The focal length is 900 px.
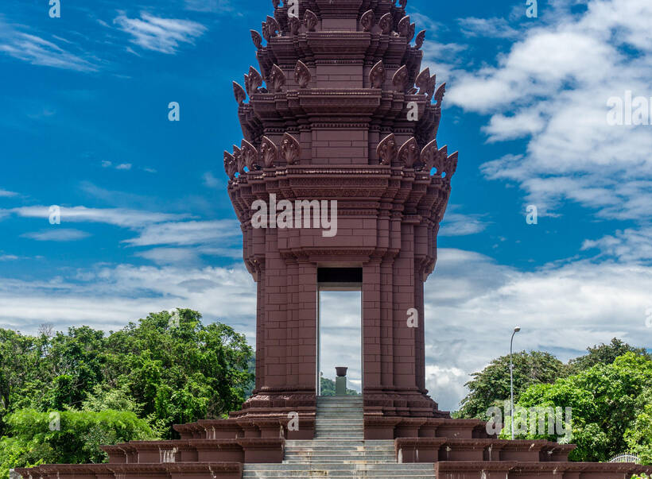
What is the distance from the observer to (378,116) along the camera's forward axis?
95.0ft

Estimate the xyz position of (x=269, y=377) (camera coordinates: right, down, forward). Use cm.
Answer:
(-173, 420, 2721)

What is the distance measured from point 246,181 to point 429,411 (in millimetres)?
9098

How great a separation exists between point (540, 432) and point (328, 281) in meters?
22.9

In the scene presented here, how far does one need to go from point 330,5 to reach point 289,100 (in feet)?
13.2

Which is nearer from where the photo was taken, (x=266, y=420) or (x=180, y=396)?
(x=266, y=420)

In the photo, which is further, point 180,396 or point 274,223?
point 180,396

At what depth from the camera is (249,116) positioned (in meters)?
29.9

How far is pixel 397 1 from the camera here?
31891mm

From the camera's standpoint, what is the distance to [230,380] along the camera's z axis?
56044mm

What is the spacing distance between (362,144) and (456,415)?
142ft

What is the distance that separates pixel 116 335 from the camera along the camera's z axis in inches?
2314

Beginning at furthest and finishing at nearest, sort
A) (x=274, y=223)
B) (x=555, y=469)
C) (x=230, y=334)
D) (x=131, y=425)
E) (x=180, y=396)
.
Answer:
(x=230, y=334) > (x=180, y=396) > (x=131, y=425) > (x=274, y=223) > (x=555, y=469)

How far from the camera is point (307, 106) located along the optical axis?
2858cm

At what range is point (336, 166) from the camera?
90.3 feet

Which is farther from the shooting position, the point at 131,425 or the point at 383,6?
the point at 131,425

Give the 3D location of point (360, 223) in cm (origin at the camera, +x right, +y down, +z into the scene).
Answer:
(105, -48, 2744)

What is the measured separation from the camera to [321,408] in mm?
26707

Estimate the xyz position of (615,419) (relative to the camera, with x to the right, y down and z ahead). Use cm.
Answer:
(1628, 1015, 5106)

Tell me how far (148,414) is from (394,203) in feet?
77.4

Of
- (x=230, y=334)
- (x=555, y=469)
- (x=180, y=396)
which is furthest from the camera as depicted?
(x=230, y=334)

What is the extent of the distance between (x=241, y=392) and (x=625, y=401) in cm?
2256

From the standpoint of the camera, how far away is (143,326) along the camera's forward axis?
2309 inches
